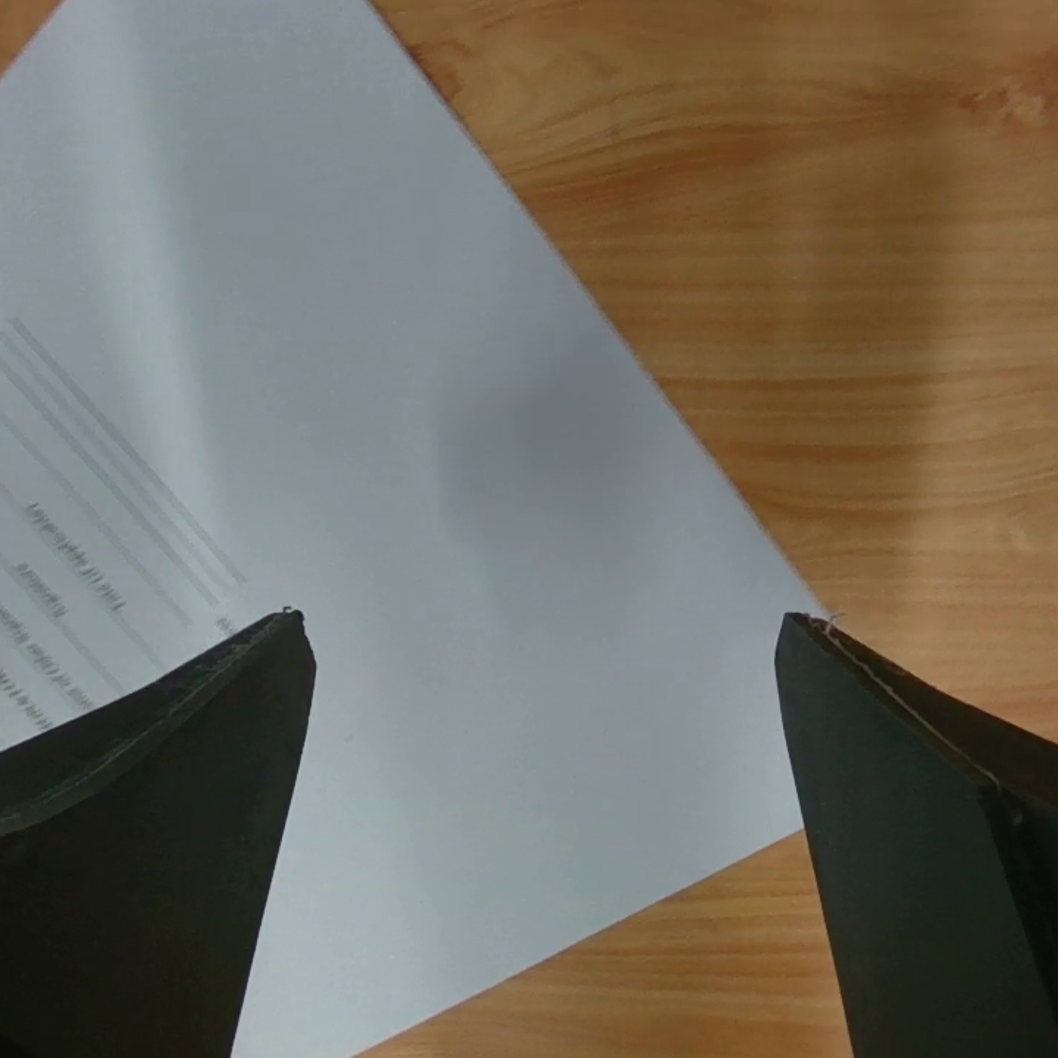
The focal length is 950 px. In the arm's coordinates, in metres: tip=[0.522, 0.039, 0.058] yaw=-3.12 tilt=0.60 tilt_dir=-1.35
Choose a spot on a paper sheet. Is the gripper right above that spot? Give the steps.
Paper sheet: pixel (206, 376)
Where the gripper would land: (568, 556)
Gap right in the picture ≈ -0.071 m
Gap up in the picture ≈ 0.035 m
Picture right, in the arm's axes = (cos(yaw), sin(yaw)) = (cos(-3.12), sin(-3.12)) = (-1.000, -0.022)
Picture up, in the arm's axes = (-sin(yaw), cos(yaw)) = (0.022, -1.000)
Move = gap right × picture right + gap up × picture up = -0.071 × (-1.000, -0.022) + 0.035 × (0.022, -1.000) = (0.072, -0.033) m
New position = tip + move = (0.522, 0.039) + (0.072, -0.033) = (0.594, 0.006) m
Distance to move = √(0.072² + (-0.033)²) = 0.079 m
Lined up (within 0.02 m)? 0.079 ≥ 0.02, so no
